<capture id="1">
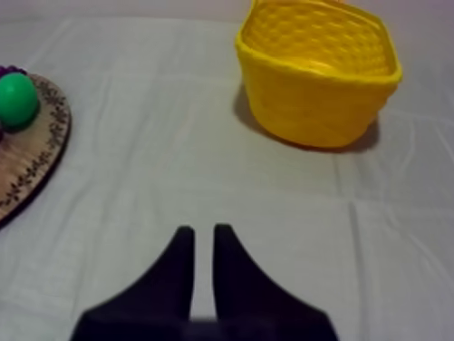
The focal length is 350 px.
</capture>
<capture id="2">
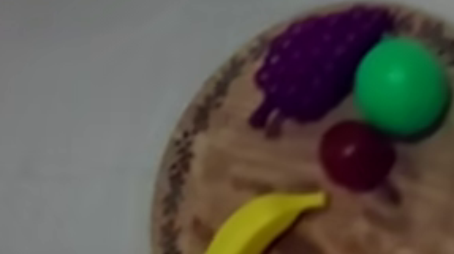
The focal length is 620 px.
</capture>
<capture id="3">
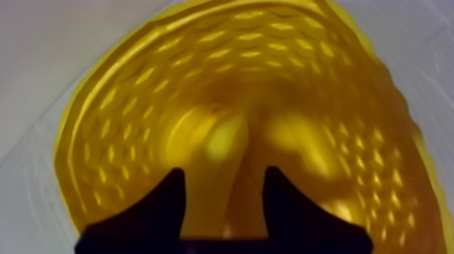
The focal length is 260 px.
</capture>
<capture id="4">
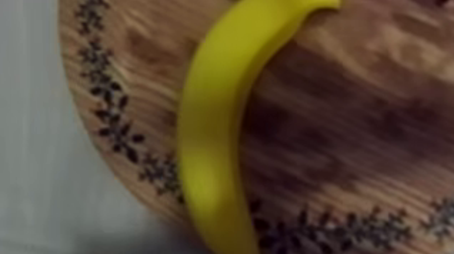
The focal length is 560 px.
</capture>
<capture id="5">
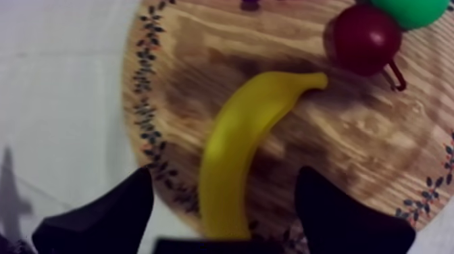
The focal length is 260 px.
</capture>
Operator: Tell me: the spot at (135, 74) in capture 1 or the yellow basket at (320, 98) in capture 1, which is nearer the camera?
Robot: the yellow basket at (320, 98) in capture 1
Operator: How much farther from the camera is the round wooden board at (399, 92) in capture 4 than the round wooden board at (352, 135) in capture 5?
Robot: 10.0 cm
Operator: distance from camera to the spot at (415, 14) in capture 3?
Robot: 21.5 cm
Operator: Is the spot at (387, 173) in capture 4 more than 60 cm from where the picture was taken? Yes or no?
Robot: no
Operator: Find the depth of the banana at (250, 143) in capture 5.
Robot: 16.0 cm
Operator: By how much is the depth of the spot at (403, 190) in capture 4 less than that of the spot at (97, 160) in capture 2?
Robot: 34.0 cm
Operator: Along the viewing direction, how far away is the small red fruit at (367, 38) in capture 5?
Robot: 13.5 cm
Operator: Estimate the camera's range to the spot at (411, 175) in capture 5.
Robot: 16.0 cm
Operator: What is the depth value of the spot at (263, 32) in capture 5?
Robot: 18.9 cm
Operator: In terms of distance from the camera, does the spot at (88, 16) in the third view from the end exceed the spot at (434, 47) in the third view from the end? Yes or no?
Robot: yes
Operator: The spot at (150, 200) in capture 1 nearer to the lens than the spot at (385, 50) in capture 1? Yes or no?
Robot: yes
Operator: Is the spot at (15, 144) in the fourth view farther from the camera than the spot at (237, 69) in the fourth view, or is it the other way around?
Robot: the spot at (15, 144) in the fourth view
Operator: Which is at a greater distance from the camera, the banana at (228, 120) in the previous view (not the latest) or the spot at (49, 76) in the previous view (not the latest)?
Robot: the spot at (49, 76) in the previous view (not the latest)
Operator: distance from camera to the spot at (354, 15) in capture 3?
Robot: 22.5 cm
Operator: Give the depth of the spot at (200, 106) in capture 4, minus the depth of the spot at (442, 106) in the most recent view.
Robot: 10.8 cm
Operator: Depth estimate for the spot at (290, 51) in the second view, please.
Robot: 45.0 cm
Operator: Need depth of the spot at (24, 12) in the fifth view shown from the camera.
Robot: 26.0 cm
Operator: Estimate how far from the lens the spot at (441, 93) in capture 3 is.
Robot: 20.0 cm
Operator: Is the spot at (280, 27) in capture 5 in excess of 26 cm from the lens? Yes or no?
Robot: no
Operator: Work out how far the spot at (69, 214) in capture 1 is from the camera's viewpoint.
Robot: 31.3 cm
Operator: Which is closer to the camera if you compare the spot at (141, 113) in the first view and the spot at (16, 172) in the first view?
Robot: the spot at (16, 172) in the first view
